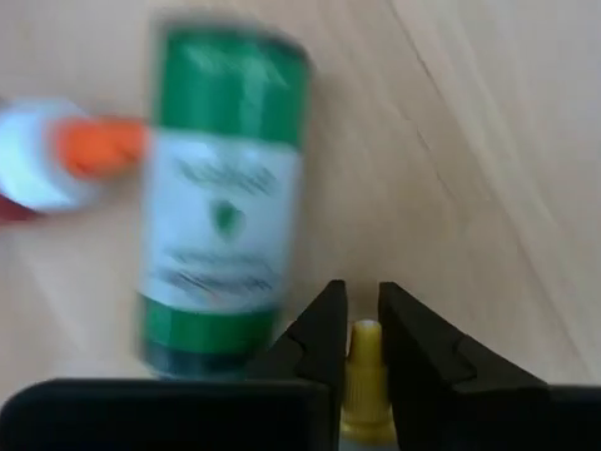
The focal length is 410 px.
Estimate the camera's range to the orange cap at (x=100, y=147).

102 mm

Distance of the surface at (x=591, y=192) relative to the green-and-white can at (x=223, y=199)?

88 mm

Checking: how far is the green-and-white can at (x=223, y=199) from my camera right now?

86 mm

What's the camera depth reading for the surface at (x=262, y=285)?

94 mm

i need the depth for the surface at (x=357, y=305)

113 mm

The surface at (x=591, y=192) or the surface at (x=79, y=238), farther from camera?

the surface at (x=79, y=238)

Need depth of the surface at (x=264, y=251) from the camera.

92 mm

